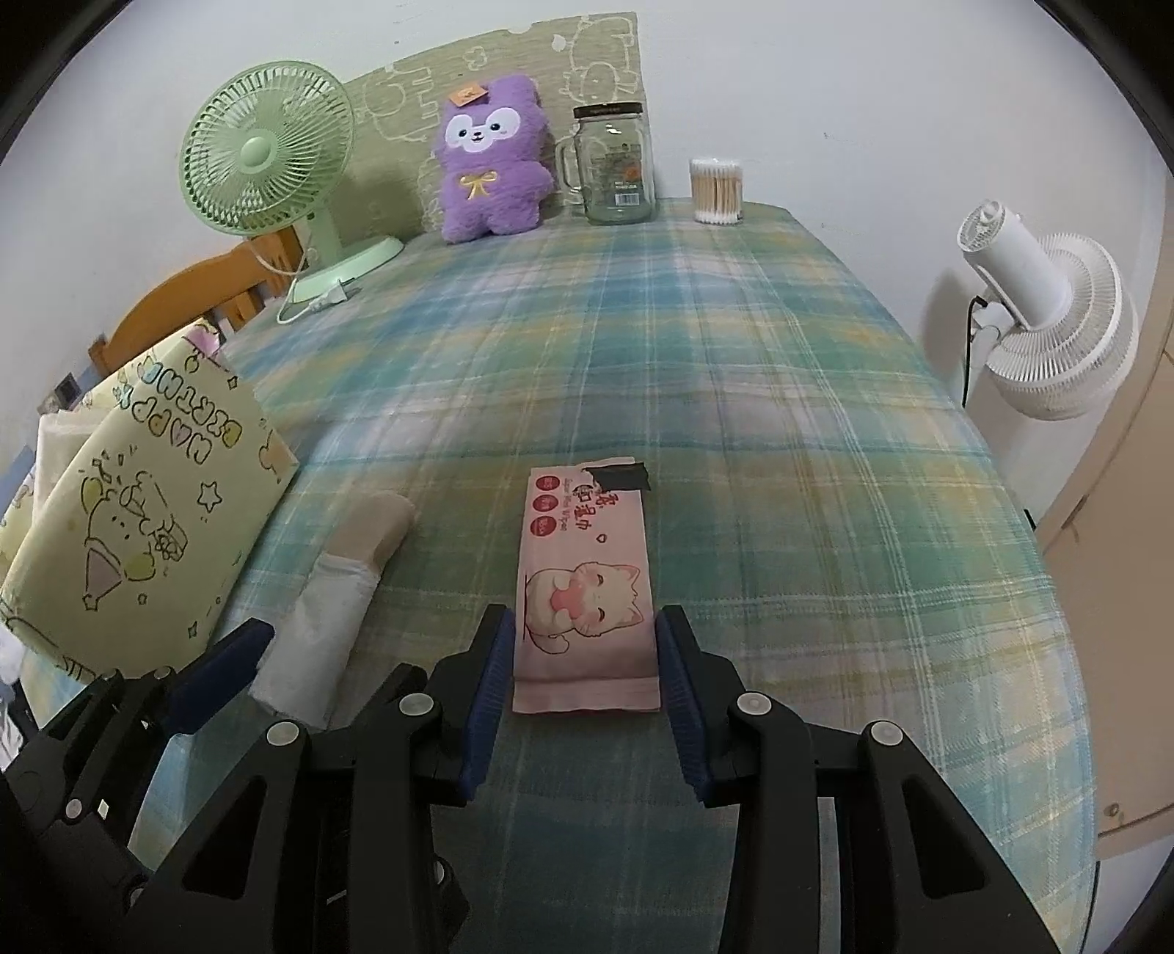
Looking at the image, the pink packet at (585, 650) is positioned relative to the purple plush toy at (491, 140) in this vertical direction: down.
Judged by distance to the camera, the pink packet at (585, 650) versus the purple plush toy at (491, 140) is closer.
